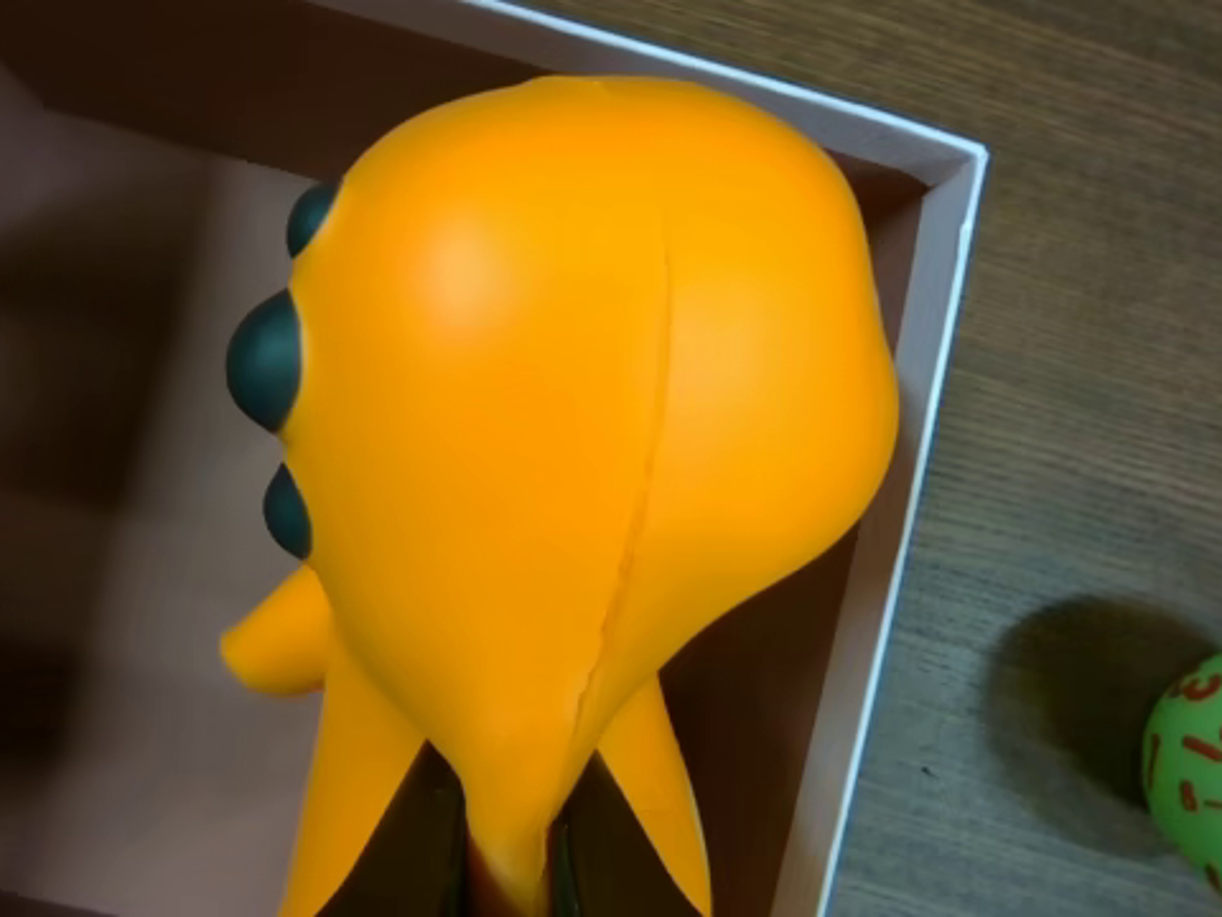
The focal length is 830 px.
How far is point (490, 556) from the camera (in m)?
0.071
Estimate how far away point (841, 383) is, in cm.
7.9
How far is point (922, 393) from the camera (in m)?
0.124
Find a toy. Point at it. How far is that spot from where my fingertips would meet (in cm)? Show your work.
Where the fingertips would meet: at (522, 759), depth ≈ 9.5 cm
Toy: at (563, 368), depth ≈ 7.1 cm
Ahead = object depth - fingertip depth = 7.1 - 9.5 = -2.4 cm
Right of the fingertips ≈ 0.4 cm
Down from the fingertips ≈ -4.2 cm
Distance = √(ahead² + right² + down²) = √((-2.4)² + 0.4² + (-4.2)²) = 4.9 cm
